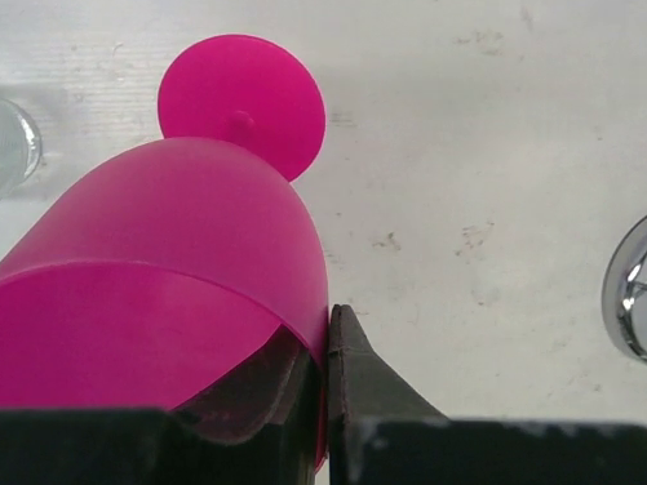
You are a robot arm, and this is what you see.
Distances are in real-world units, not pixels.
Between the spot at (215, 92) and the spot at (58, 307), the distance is 12.5 cm.
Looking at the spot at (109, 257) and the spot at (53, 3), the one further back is the spot at (53, 3).
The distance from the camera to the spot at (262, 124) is 24.7 cm.
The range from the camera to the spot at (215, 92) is 24.2 cm.
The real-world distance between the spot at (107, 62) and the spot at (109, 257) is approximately 29.1 cm.
